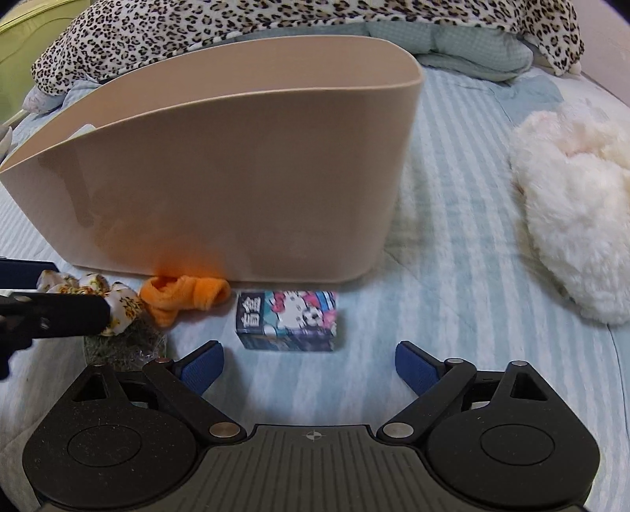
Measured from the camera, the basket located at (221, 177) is 10.5 cm away.
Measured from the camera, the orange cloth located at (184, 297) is 15.2 cm away.
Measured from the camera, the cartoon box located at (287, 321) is 14.3 cm away.
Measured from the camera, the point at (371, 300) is 17.2 cm away.
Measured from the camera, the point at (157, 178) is 10.4 cm away.
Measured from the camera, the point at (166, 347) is 15.6 cm away.
